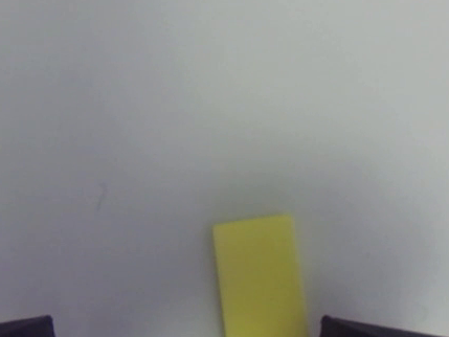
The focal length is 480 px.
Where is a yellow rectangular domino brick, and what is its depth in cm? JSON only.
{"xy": [255, 241], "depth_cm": 12.4}
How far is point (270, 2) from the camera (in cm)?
14.2
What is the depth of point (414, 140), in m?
0.128
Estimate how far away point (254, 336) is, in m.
0.119
